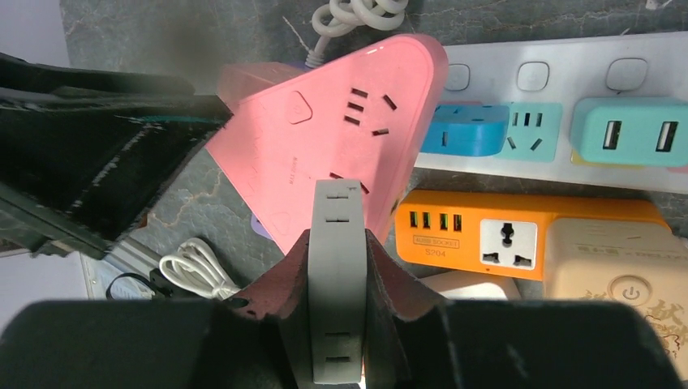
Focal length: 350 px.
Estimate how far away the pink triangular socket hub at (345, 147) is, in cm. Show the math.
Real size: about 8.8 cm
Opposite edges: (314, 71), (384, 239)
Apparent size = sqrt((384 - 314)^2 + (239 - 71)^2) = 182 px
Distance = focal length * real size / apparent size = 350 * 8.8 / 182 = 16.9 cm
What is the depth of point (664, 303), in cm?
14.7
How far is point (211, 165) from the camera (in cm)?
38.9
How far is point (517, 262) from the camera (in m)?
0.23
